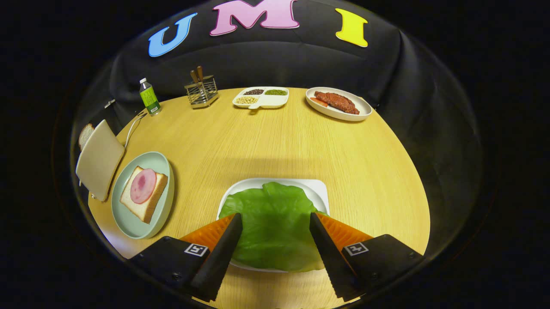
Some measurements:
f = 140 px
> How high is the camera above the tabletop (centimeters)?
18.6 cm
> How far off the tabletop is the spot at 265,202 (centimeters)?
1.6 cm
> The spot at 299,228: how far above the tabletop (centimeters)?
1.6 cm
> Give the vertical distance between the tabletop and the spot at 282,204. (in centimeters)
1.8 cm
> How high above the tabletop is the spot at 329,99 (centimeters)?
3.0 cm
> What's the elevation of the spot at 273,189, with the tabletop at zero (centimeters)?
1.9 cm
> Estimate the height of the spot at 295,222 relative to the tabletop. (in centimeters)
1.7 cm
